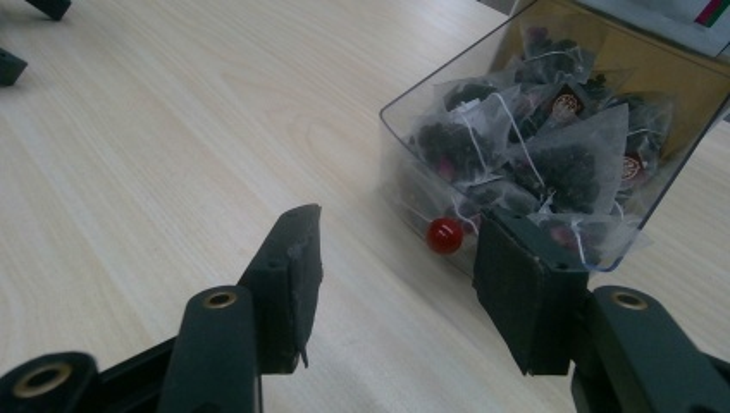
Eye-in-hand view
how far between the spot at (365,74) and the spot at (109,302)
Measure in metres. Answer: 0.247 m
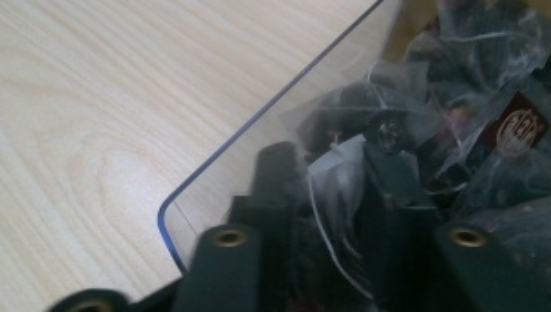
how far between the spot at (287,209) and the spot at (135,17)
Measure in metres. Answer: 0.204 m
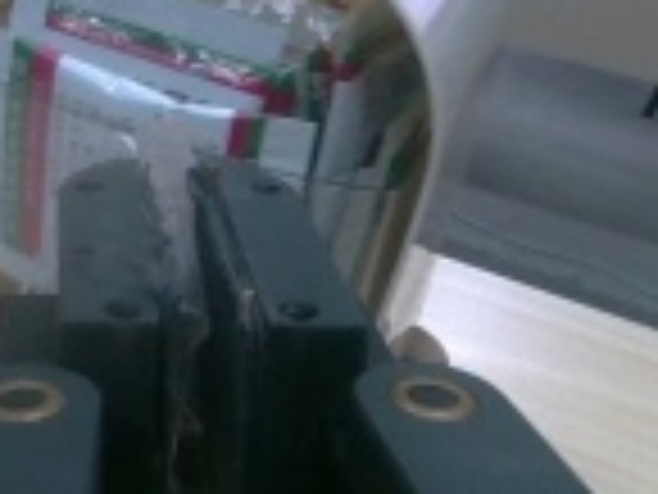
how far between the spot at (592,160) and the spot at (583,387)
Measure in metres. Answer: 1.770 m
